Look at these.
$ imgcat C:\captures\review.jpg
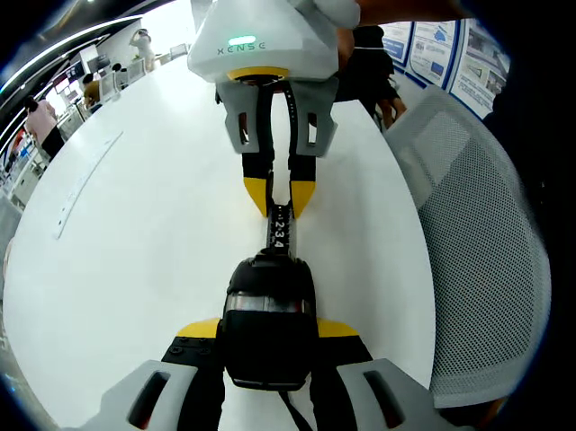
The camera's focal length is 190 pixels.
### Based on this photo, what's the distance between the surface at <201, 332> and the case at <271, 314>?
Around 4.1 centimetres.

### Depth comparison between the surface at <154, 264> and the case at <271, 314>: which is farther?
The surface at <154, 264>.

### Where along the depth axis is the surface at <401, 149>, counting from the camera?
Around 27.3 centimetres.

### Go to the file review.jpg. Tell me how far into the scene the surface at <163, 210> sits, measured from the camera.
Around 19.9 centimetres.

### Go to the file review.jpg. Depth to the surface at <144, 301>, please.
Around 14.7 centimetres.

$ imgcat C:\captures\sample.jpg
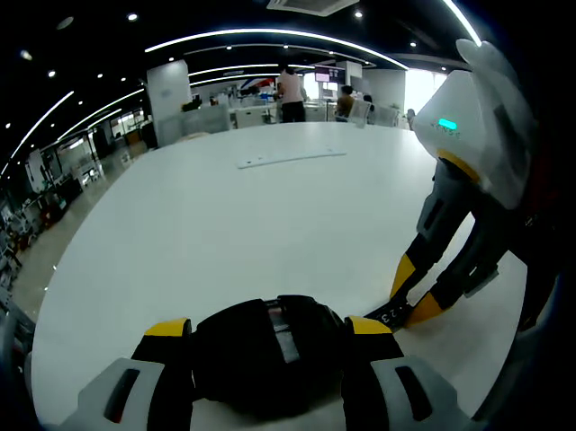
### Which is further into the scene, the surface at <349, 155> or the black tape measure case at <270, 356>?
The surface at <349, 155>.

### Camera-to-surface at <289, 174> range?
Around 38.0 centimetres.

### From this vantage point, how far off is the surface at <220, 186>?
Around 35.1 centimetres.

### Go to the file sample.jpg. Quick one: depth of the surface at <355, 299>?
Around 16.0 centimetres.

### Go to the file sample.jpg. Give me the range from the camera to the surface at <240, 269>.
Around 19.8 centimetres.

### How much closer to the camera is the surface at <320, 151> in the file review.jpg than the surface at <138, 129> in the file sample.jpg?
370.1 centimetres.

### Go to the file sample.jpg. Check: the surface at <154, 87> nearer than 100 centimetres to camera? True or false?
False.

